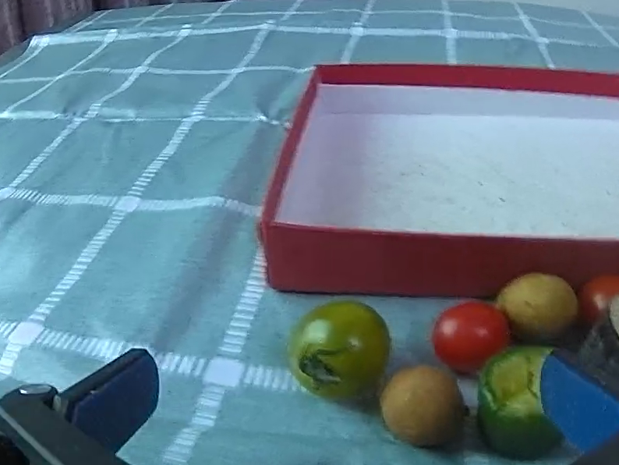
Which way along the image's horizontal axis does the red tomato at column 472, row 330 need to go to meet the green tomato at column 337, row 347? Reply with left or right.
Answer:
left
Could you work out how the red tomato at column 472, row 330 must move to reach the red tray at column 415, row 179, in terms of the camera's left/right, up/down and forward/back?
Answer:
0.007 m left, 0.060 m up, 0.119 m forward
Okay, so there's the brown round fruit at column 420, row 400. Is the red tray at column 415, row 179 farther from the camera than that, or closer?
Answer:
farther
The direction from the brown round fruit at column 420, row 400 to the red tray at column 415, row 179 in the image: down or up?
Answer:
up
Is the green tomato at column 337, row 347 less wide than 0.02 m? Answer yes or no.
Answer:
no
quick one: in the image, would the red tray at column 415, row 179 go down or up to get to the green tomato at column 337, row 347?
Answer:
down
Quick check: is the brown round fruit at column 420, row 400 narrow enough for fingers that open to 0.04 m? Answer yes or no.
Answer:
yes
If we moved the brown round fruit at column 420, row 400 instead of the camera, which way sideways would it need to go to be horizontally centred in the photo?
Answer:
left
